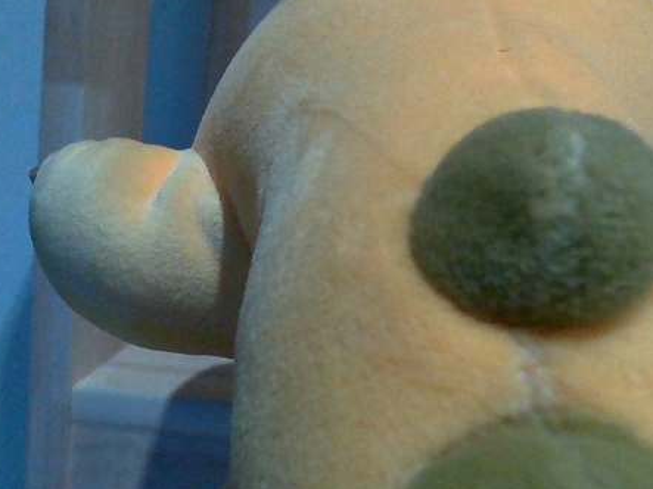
what depth is point (316, 351) at
0.081 metres
what depth is point (481, 429) at
0.071 metres
what depth is point (118, 209) at
0.116 metres
